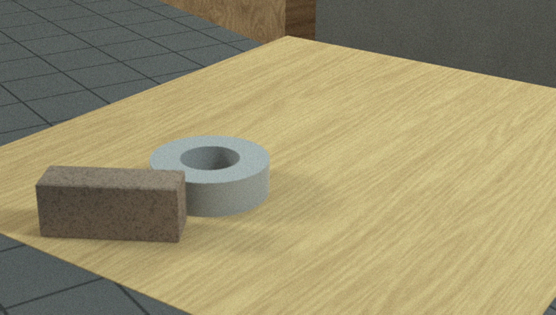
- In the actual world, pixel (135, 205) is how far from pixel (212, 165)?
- 8.1 cm
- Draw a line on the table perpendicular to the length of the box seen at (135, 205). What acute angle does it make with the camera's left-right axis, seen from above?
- 87°
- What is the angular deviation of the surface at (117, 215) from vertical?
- 0°
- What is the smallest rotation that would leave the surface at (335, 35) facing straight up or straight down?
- 90°
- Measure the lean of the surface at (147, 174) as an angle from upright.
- 90°
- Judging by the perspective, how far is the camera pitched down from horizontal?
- 23°
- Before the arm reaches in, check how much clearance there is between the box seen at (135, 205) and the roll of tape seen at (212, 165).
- 0.7 cm
